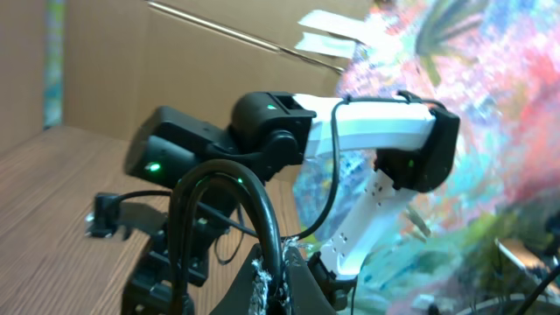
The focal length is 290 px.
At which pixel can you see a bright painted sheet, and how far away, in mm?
(499, 131), 1081 mm

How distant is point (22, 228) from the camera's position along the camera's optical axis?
54.6cm

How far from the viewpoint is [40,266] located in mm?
497

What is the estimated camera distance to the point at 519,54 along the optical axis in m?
0.953

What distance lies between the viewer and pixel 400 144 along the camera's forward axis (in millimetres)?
363

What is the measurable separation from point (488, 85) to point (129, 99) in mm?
1215

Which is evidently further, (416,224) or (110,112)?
(416,224)

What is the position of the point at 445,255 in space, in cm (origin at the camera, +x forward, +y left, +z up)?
(137.1, -80.2, -47.6)

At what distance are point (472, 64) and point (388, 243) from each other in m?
0.804

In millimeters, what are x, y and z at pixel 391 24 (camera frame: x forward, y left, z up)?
(869, -341, 410)

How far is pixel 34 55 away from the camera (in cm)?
73.0

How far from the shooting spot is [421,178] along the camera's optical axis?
389mm

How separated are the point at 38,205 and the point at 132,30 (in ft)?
1.686

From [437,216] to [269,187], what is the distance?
2.592 feet

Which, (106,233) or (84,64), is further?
(84,64)

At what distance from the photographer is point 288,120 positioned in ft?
0.879

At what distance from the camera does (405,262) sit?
1366mm

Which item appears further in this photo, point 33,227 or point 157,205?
point 157,205
